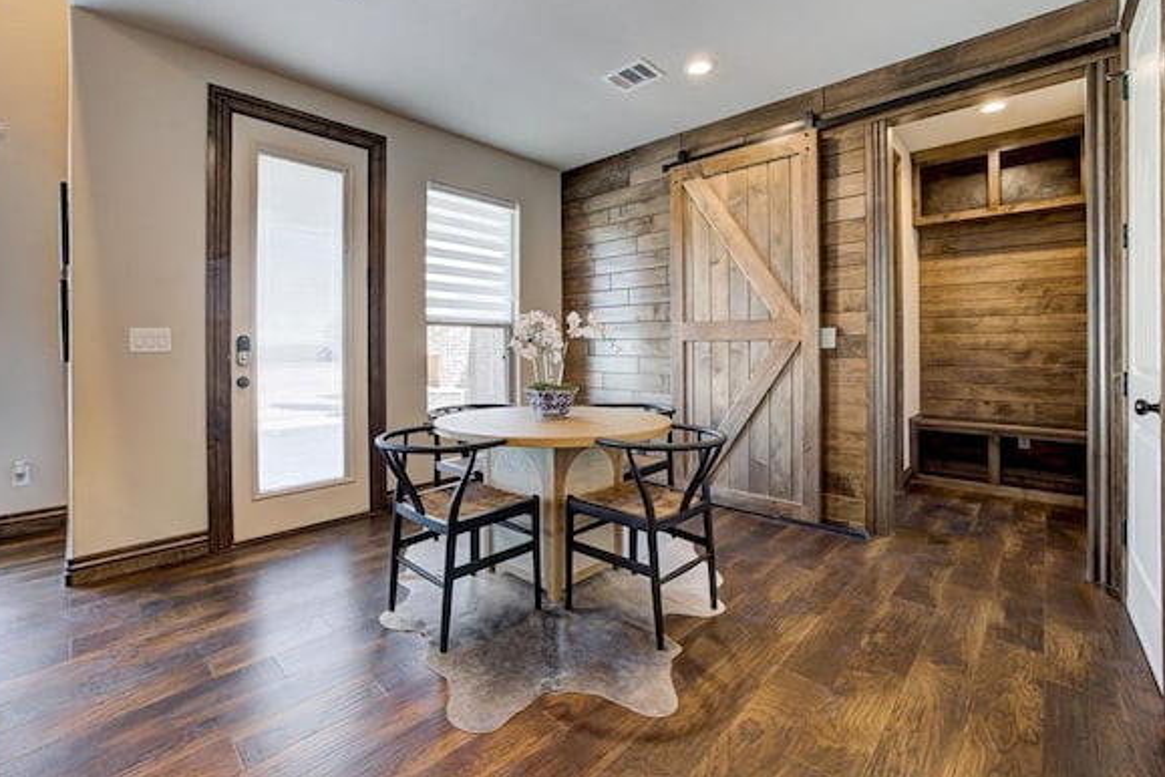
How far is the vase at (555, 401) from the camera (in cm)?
268.4
